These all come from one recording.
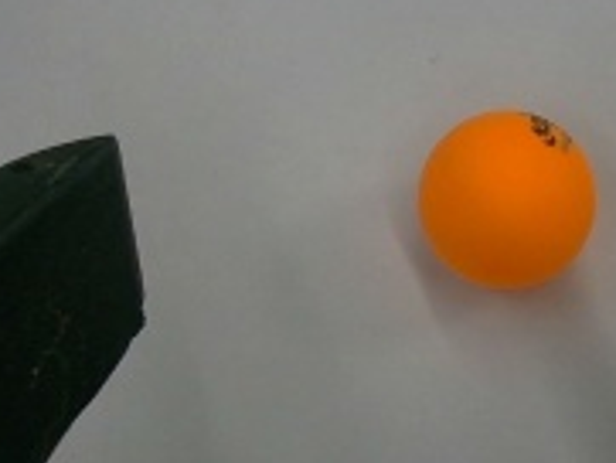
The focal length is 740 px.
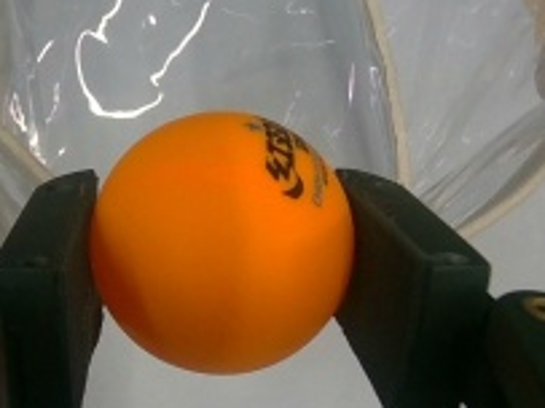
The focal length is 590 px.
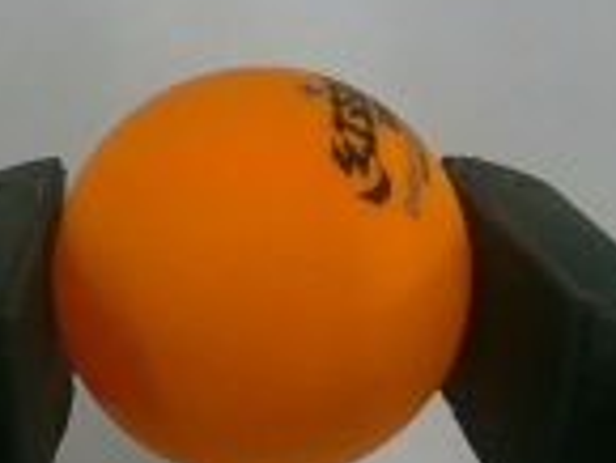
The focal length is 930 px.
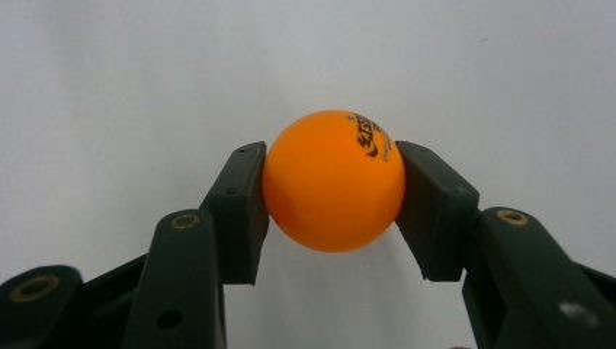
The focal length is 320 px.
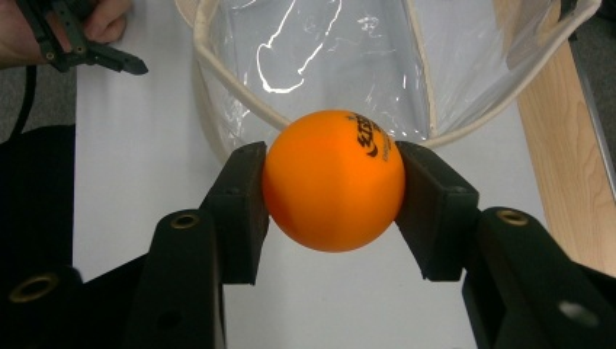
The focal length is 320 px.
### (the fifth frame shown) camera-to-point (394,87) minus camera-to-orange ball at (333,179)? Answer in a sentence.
Point (394,87) is more remote from the camera than the orange ball at (333,179) by 277 millimetres.

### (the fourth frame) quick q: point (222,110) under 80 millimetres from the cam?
no

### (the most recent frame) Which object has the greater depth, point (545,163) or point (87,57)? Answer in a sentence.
Of point (545,163) and point (87,57), the more remote from the camera is point (545,163).

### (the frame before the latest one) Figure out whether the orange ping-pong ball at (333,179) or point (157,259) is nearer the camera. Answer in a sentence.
In the comparison between point (157,259) and the orange ping-pong ball at (333,179), the closer to the camera is point (157,259).

